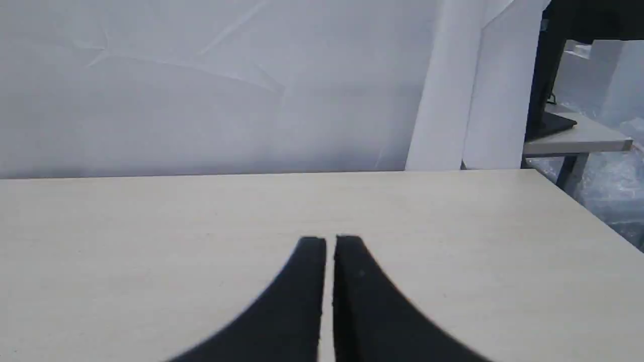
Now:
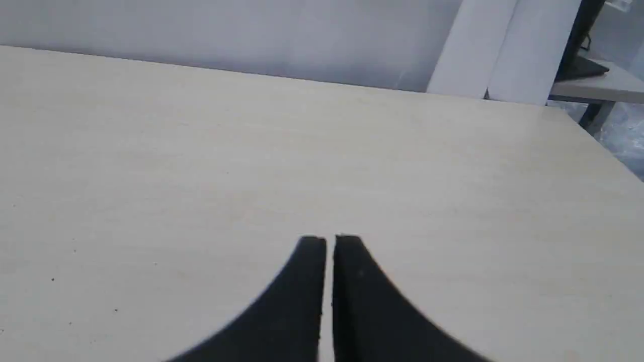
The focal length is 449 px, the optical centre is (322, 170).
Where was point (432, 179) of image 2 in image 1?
[419, 261]
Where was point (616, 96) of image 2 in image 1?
[588, 147]
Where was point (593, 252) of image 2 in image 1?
[584, 317]
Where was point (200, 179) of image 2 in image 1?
[194, 293]
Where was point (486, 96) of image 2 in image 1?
[462, 167]
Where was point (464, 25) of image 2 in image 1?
[430, 106]
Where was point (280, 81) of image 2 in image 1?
[265, 178]
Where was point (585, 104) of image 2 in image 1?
[561, 157]
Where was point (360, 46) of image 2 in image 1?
[337, 136]
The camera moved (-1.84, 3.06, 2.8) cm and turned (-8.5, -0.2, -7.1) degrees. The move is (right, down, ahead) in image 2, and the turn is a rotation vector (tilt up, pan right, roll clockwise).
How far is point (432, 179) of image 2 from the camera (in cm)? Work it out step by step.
In image 1: (419, 261)
Lens distortion: small
Corrected for the turn = (419, 261) rotated by (8.5, 0.2, 7.1) degrees = (411, 204)
Parallax in y = 204 - 179 = 25 px
Pixels from centre = 204 - 170 = 34 px
Depth = (focal length · move down - pixels from centre · move ahead) / parallax = (449 · 3.06 - 34 · 2.8) / 25 = (1373.94 - 95.2) / 25 = 1278.74 / 25 = 51.1 cm
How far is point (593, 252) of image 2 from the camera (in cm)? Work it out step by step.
In image 1: (584, 317)
Lens distortion: small
Corrected for the turn = (584, 317) rotated by (8.5, 0.2, 7.1) degrees = (560, 276)
Parallax in x = 560 - 593 = -33 px
Pixels from centre = 560 - 322 = 238 px
Depth = (focal length · move right - pixels from centre · move ahead) / parallax = (449 · (-1.84) - 238 · 2.8) / (-33) = (-826.16 - 666.4) / (-33) = -1492.56 / (-33) = 45.2 cm
